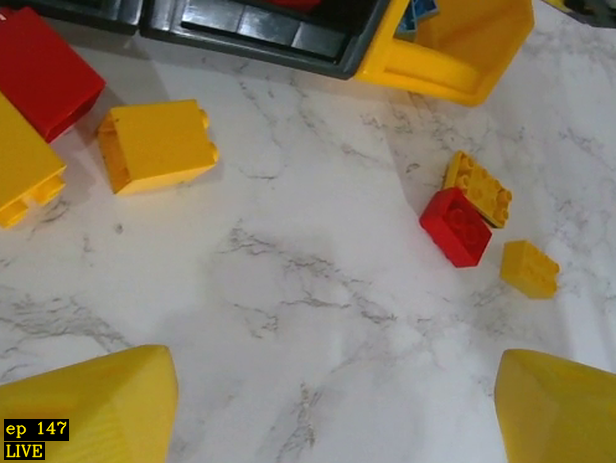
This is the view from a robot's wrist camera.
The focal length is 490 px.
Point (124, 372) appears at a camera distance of 0.080 meters.
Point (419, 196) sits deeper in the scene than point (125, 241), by 0.113 meters.
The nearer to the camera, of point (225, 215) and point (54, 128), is point (54, 128).
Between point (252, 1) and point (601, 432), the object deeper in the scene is point (252, 1).
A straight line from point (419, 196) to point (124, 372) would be 0.286 meters long.
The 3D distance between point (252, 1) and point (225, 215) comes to 0.105 meters.
